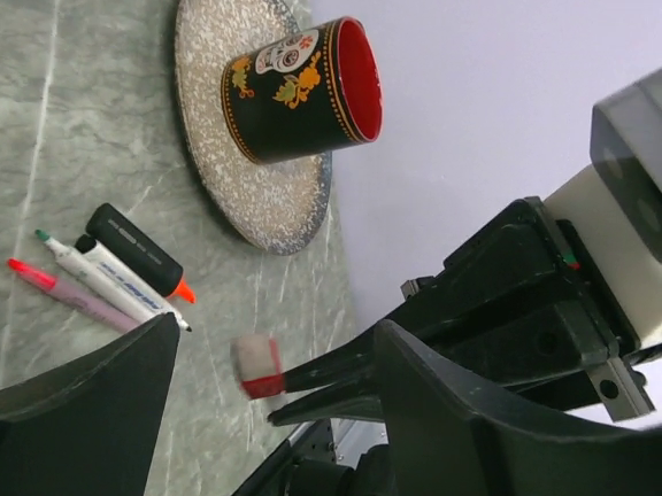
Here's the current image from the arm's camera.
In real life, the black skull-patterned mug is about 0.149 m long.
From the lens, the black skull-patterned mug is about 0.356 m away.
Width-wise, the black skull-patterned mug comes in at 0.096 m.
